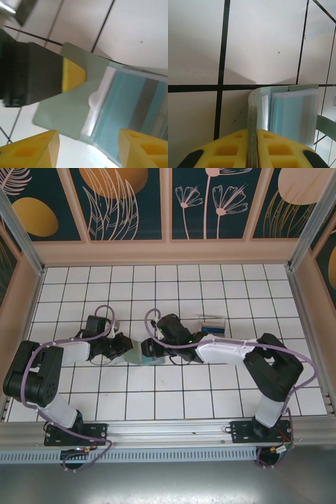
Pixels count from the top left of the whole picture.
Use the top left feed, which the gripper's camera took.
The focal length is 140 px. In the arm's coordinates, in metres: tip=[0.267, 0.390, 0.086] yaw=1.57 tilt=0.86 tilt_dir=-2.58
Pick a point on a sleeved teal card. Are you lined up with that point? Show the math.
Sleeved teal card: pixel (124, 105)
Where the gripper would land if lowered vertically: (123, 128)
Gap right in the image ≈ 0.006 m
Gap up in the image ≈ 0.024 m
Image right, in the arm's axes = (cos(yaw), sin(yaw)) = (cos(1.57), sin(1.57)) = (0.001, 1.000)
Image up, in the arm's axes = (-sin(yaw), cos(yaw)) = (-1.000, 0.001)
Move = gap right × image right + gap up × image up = 0.006 × (0.001, 1.000) + 0.024 × (-1.000, 0.001) = (-0.024, 0.006) m
Goal = tip + move = (0.267, 0.390) + (-0.024, 0.006) = (0.243, 0.396) m
Length of the move = √((-0.024)² + 0.006²) = 0.025 m
Lined up (within 0.02 m)? 0.025 ≥ 0.02, so no
